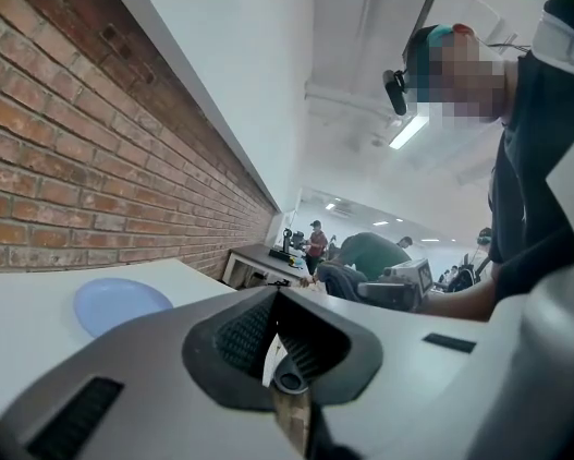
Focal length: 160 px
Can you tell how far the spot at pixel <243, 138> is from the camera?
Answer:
Approximately 770 millimeters.
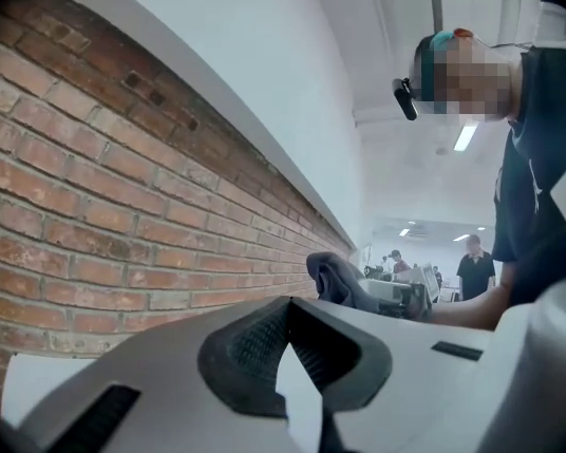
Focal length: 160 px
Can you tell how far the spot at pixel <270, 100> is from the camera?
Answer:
Approximately 404 millimeters.
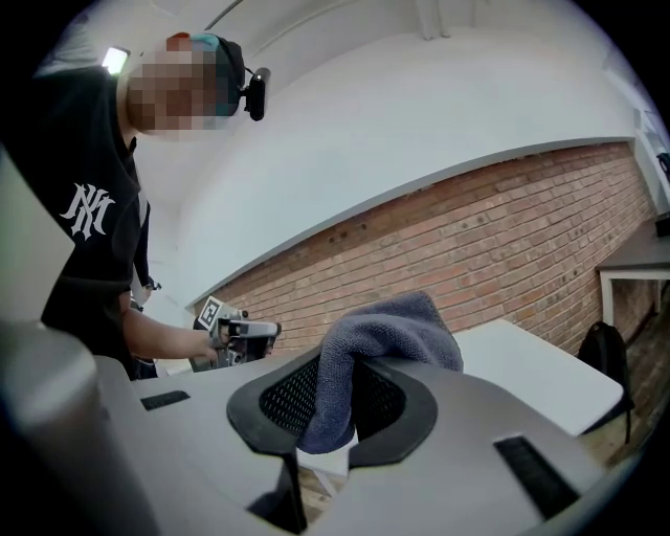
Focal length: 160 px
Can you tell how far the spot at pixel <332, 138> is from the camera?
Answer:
Approximately 746 millimeters.
